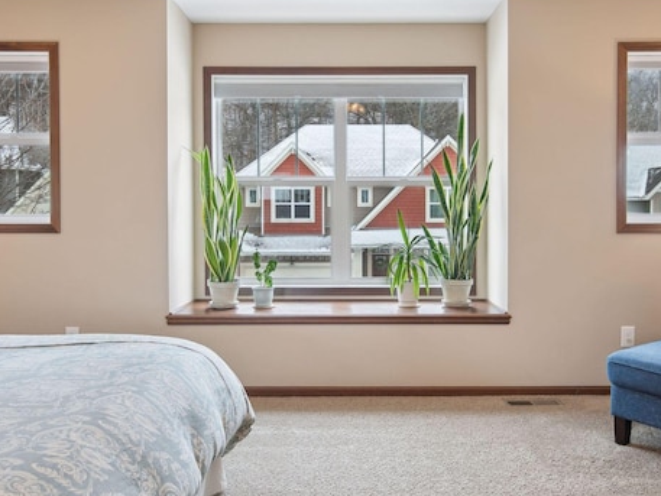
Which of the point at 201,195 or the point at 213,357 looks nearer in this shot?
the point at 213,357

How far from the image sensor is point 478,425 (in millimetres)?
2770

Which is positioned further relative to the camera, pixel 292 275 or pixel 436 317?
pixel 292 275

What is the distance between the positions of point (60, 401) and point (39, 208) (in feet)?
7.94

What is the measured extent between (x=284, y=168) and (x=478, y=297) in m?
1.58

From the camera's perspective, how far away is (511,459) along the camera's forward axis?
2392mm

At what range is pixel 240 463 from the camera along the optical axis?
2.39m

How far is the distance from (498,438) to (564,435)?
330 mm

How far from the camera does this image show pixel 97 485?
1.07 m

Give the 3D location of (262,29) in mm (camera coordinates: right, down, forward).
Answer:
(-448, -1446, 3562)

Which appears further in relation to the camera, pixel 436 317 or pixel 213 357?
pixel 436 317

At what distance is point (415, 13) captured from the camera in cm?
337

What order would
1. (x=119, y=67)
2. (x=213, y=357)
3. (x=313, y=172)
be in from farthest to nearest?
(x=313, y=172) → (x=119, y=67) → (x=213, y=357)

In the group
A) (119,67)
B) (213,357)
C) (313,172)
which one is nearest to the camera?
(213,357)

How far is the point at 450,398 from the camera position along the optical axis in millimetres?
3180

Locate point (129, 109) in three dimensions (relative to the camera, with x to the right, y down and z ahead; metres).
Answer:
(-1.15, -0.80, 3.12)

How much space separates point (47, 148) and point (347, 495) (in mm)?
2690

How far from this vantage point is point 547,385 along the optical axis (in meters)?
3.21

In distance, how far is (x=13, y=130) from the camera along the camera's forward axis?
337 centimetres

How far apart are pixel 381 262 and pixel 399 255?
0.43 metres

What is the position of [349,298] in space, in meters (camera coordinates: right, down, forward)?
(0.13, 0.34, 3.71)

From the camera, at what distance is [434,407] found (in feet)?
9.98

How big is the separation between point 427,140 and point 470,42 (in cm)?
70
